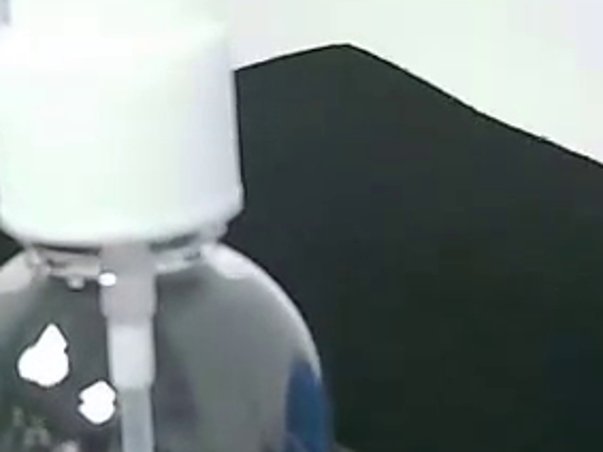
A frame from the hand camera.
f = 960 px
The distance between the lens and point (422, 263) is 308mm.
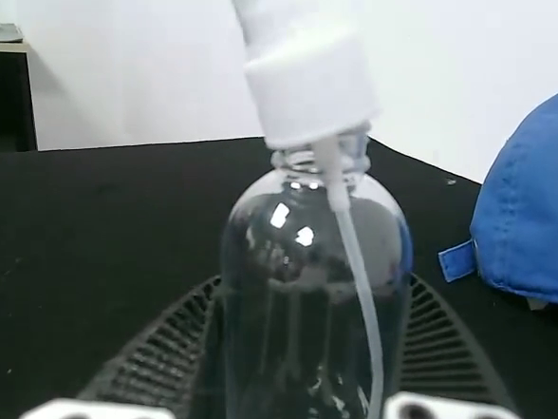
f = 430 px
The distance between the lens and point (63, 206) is 249mm.
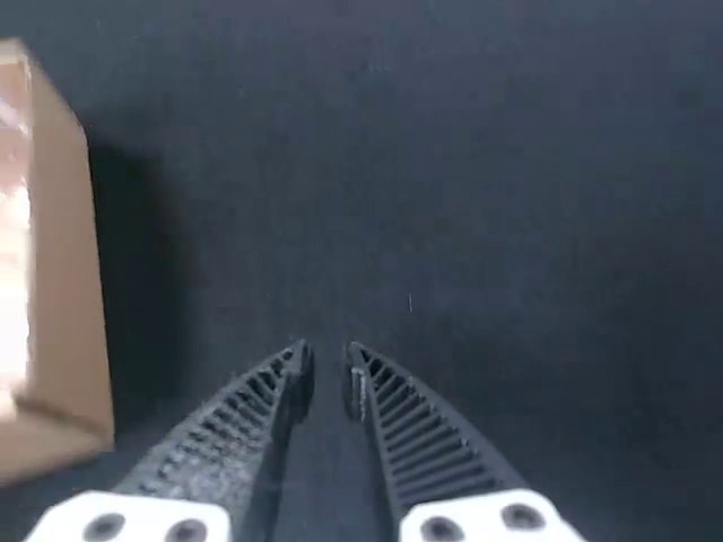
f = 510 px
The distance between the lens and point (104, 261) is 212mm.
